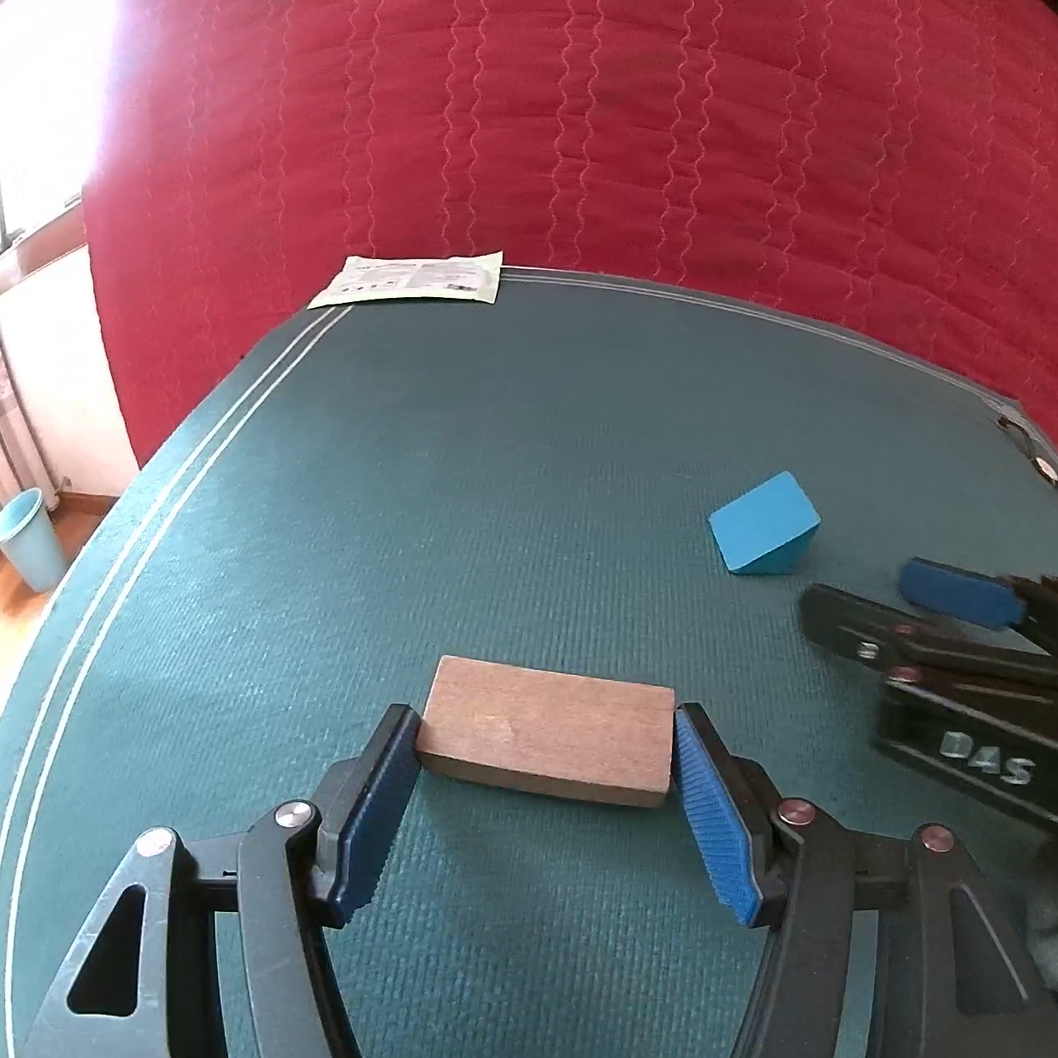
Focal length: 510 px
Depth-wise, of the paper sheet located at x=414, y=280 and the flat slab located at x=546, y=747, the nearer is the flat slab.
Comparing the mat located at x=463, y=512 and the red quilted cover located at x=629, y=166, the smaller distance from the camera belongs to the mat.
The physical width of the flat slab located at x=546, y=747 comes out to 2.9 centimeters.
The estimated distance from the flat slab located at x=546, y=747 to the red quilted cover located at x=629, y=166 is 46.2 centimeters.
